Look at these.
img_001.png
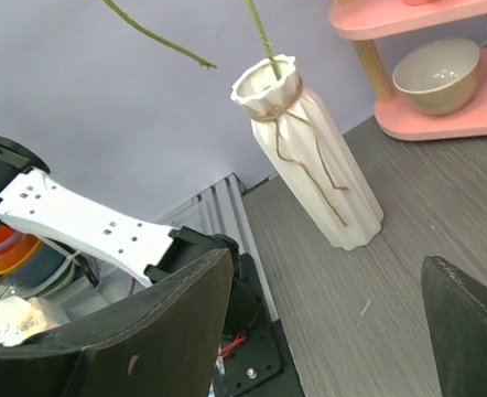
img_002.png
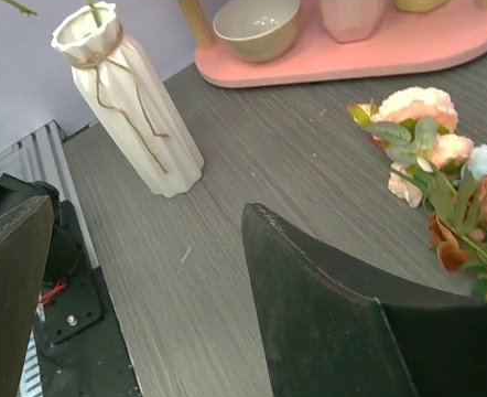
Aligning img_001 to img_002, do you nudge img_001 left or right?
left
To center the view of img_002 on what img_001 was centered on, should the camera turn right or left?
left
